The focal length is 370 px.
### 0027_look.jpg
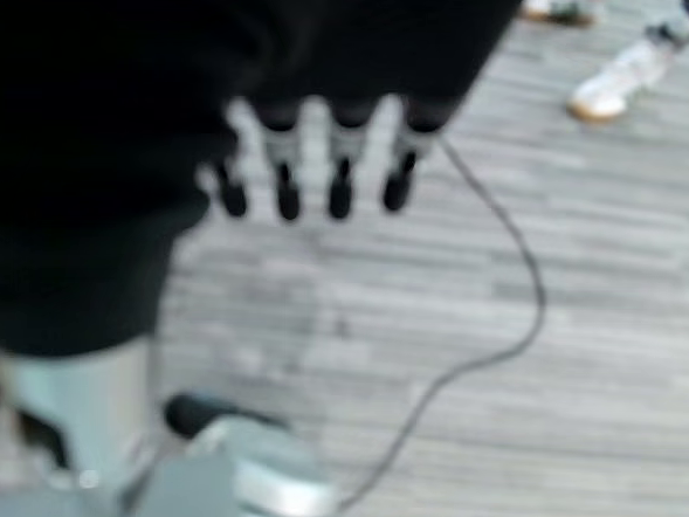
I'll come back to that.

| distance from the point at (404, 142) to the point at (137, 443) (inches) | 6.7 |
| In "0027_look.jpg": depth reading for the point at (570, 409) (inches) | 24.7 |
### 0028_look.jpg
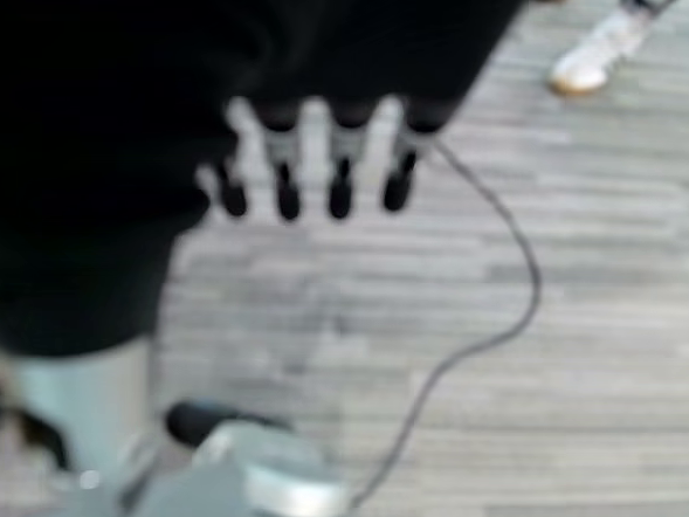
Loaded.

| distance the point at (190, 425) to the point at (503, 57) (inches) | 42.5 |
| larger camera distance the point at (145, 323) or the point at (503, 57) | point at (503, 57) |
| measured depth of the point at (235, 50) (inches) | 3.3 |
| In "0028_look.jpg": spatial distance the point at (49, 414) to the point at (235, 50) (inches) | 6.1 |
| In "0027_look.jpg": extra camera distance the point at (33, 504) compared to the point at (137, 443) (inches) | 1.4 |
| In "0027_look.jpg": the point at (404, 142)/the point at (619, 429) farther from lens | point at (619, 429) |
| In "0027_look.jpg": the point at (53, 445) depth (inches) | 5.4 |
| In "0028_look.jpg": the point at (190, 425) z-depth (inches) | 19.3 |
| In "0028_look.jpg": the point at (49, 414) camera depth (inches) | 5.5 |
